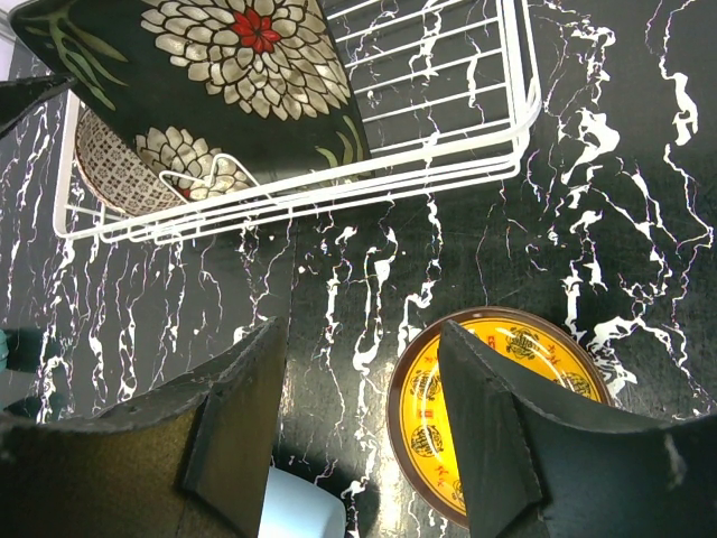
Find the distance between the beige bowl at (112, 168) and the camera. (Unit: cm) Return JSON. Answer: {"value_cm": 39.5}
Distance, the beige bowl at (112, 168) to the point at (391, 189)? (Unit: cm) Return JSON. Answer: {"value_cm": 25.4}
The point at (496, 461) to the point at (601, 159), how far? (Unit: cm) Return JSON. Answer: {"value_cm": 29.2}
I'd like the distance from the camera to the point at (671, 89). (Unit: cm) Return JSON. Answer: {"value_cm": 29.8}
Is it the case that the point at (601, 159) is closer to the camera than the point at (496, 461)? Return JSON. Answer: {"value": false}
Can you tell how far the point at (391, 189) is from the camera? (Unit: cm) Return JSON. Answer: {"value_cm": 37.9}
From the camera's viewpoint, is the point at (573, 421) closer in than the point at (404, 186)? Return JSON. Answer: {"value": true}
